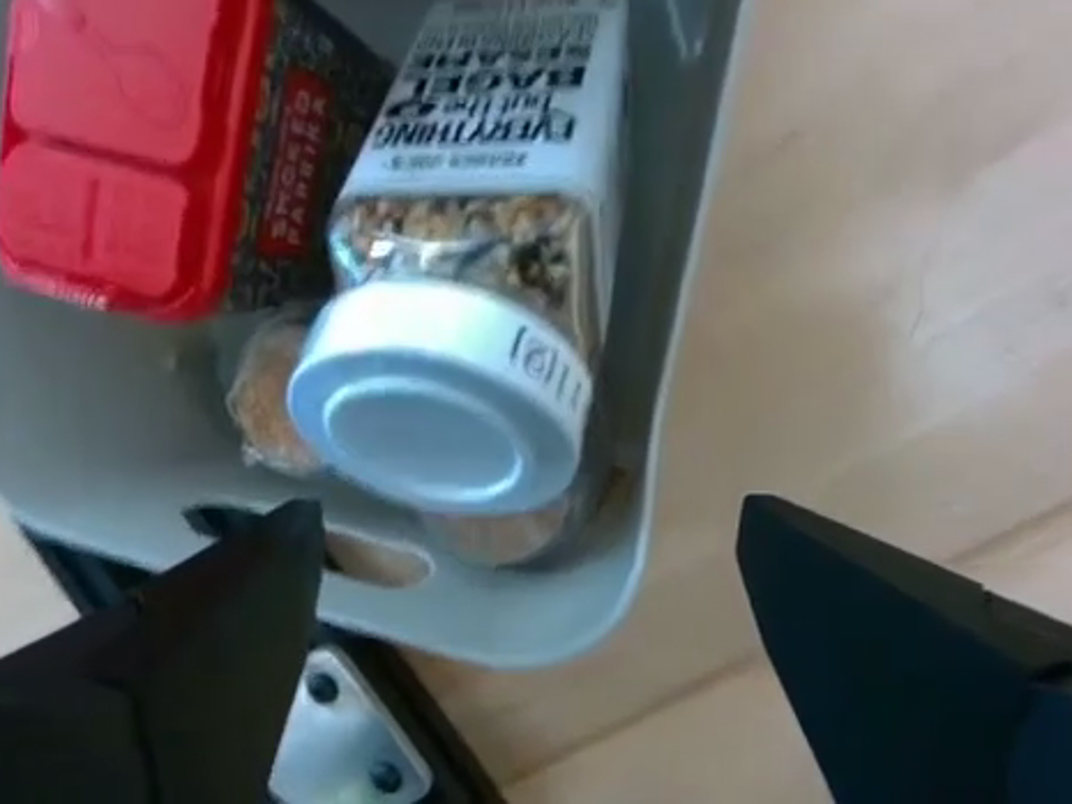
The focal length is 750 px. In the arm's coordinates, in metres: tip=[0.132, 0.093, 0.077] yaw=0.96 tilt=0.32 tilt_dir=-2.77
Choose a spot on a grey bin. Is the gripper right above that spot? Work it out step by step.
Grey bin: pixel (561, 604)
Going straight down, the gripper lands at: (541, 514)
Offset right in the image ≈ 0.000 m
Offset up in the image ≈ -0.026 m
Image right, in the arm's axes = (cos(yaw), sin(yaw)) = (cos(0.96), sin(0.96)) = (0.574, 0.819)
Image up, in the arm's axes = (-sin(yaw), cos(yaw)) = (-0.819, 0.574)
Move = offset right * image right + offset up * image up = 0.000 * (0.574, 0.819) + (-0.026) * (-0.819, 0.574) = (0.021, -0.015) m
Goal = tip + move = (0.132, 0.093) + (0.021, -0.015) = (0.153, 0.078) m
Distance to move = sqrt(0.021^2 + (-0.015)^2) = 0.026 m
Lined up (within 0.02 m)? 0.026 >= 0.02, so no
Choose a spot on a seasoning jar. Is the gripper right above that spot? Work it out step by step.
Seasoning jar: pixel (471, 183)
Going straight down, the gripper lands at: (541, 514)
Offset right in the image ≈ -0.012 m
Offset up in the image ≈ 0.050 m
Image right, in the arm's axes = (cos(yaw), sin(yaw)) = (cos(0.96), sin(0.96)) = (0.574, 0.819)
Image up, in the arm's axes = (-sin(yaw), cos(yaw)) = (-0.819, 0.574)
Move = offset right * image right + offset up * image up = -0.012 * (0.574, 0.819) + 0.050 * (-0.819, 0.574) = (-0.048, 0.019) m
Goal = tip + move = (0.132, 0.093) + (-0.048, 0.019) = (0.084, 0.112) m
Distance to move = sqrt((-0.048)^2 + 0.019^2) = 0.052 m
Lined up (within 0.02 m)? 0.052 >= 0.02, so no
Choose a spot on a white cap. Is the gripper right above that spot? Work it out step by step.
White cap: pixel (429, 408)
Going straight down, the gripper lands at: (541, 514)
Offset right in the image ≈ -0.015 m
Offset up in the image ≈ 0.018 m
Image right, in the arm's axes = (cos(yaw), sin(yaw)) = (cos(0.96), sin(0.96)) = (0.574, 0.819)
Image up, in the arm's axes = (-sin(yaw), cos(yaw)) = (-0.819, 0.574)
Move = offset right * image right + offset up * image up = -0.015 * (0.574, 0.819) + 0.018 * (-0.819, 0.574) = (-0.023, -0.002) m
Goal = tip + move = (0.132, 0.093) + (-0.023, -0.002) = (0.109, 0.091) m
Distance to move = sqrt((-0.023)^2 + (-0.002)^2) = 0.023 m
Lined up (within 0.02 m)? 0.023 >= 0.02, so no
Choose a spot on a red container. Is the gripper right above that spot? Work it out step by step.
Red container: pixel (116, 125)
Going straight down, the gripper lands at: (541, 514)
Offset right in the image ≈ -0.075 m
Offset up in the image ≈ 0.062 m
Image right, in the arm's axes = (cos(yaw), sin(yaw)) = (cos(0.96), sin(0.96)) = (0.574, 0.819)
Image up, in the arm's axes = (-sin(yaw), cos(yaw)) = (-0.819, 0.574)
Move = offset right * image right + offset up * image up = -0.075 * (0.574, 0.819) + 0.062 * (-0.819, 0.574) = (-0.094, -0.026) m
Goal = tip + move = (0.132, 0.093) + (-0.094, -0.026) = (0.038, 0.067) m
Distance to move = sqrt((-0.094)^2 + (-0.026)^2) = 0.098 m
Lined up (within 0.02 m)? 0.098 >= 0.02, so no
